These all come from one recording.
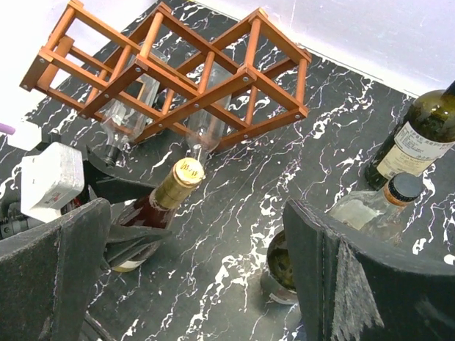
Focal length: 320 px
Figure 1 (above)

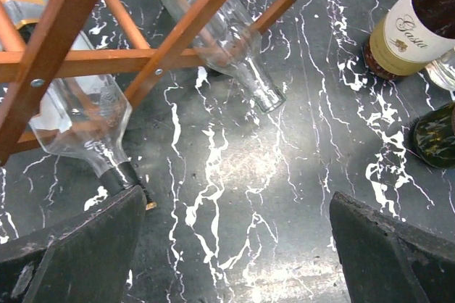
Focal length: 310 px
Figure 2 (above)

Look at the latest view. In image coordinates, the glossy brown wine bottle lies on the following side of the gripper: right.
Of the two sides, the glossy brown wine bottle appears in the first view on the right.
